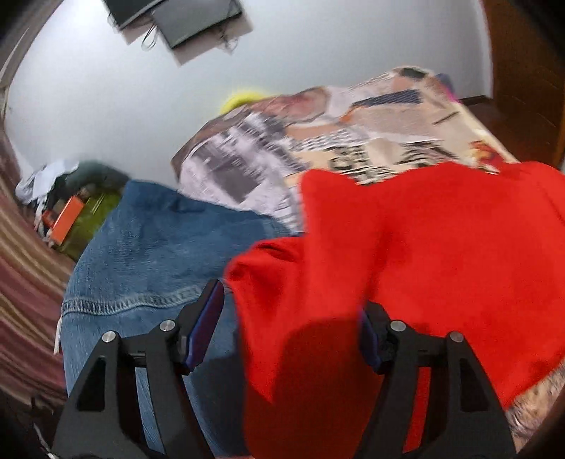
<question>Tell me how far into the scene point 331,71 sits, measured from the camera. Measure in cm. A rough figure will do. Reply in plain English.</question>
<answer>Its depth is about 94 centimeters.</answer>
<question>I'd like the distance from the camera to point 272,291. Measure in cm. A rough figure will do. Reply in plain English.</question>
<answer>The depth is 12 centimeters.</answer>
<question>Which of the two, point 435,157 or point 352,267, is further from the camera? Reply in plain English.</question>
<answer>Point 435,157, by depth.</answer>
